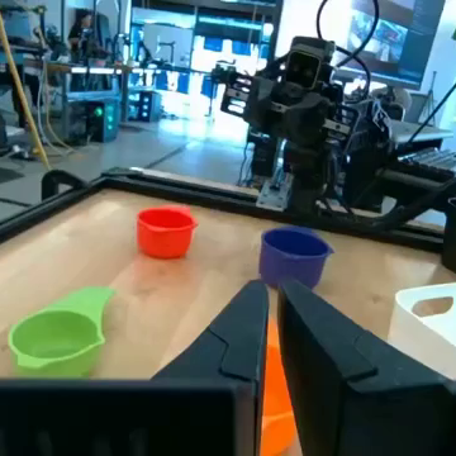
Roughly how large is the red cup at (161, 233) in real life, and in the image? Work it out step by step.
Real size ≈ 6.7 cm
Edges: (138, 233), (191, 233)
Apparent size = 191 - 138 = 53 px
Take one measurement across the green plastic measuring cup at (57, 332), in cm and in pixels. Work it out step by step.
Real size ≈ 6.6 cm
Edges: (9, 332), (101, 332)
Apparent size = 101 - 9 = 92 px
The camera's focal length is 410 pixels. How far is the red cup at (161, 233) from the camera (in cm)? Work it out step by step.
Distance from the camera = focal length * real size / apparent size = 410 * 6.7 / 53 = 51.8 cm
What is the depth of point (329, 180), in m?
0.712
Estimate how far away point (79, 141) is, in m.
4.085
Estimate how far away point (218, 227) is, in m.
0.660
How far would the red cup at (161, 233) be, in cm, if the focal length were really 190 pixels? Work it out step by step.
Distance from the camera = focal length * real size / apparent size = 190 * 6.7 / 53 = 24.0 cm
